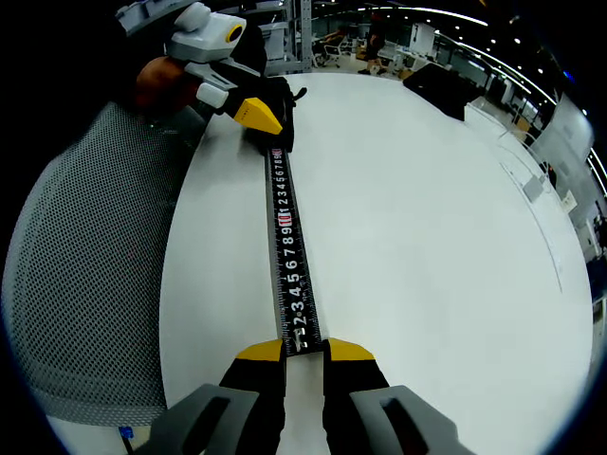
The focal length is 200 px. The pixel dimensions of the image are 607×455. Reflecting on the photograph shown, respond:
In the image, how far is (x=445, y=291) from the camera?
0.139 meters

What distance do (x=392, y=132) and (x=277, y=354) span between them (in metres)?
0.311

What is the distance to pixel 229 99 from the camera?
16.5cm

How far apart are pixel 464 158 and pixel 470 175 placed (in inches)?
1.85

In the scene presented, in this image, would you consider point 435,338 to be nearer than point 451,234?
Yes

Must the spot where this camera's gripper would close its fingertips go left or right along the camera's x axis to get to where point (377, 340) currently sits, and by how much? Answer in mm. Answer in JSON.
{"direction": "right", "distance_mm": 47}

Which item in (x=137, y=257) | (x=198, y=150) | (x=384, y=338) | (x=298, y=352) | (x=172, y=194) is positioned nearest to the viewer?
(x=298, y=352)

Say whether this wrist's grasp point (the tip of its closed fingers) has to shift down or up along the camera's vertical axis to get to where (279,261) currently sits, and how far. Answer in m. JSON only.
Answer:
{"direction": "up", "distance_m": 0.047}

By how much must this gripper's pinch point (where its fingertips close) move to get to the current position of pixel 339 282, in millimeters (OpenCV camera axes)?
(21, -30, 21)

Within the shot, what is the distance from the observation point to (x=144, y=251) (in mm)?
157

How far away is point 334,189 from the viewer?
191 mm

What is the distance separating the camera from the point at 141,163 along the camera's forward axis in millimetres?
174

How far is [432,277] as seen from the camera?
146mm

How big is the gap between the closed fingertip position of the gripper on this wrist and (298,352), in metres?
0.024

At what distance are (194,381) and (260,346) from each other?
0.080m

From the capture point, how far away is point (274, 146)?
0.700 feet

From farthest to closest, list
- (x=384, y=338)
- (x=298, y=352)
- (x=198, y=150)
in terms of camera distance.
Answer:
1. (x=198, y=150)
2. (x=384, y=338)
3. (x=298, y=352)

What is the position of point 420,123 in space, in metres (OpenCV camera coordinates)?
(0.213, -0.215, 0.281)

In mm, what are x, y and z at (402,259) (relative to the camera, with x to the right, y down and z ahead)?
(82, 16, 155)

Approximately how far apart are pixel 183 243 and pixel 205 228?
26 mm

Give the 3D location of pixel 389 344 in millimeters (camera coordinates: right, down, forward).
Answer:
(60, 76, 122)

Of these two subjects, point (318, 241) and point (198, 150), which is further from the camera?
point (198, 150)

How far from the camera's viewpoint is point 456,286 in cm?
14.1

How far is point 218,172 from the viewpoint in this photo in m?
0.207

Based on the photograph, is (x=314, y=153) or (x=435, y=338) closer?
(x=435, y=338)

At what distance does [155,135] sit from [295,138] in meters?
0.206

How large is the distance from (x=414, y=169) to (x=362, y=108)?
0.169 m
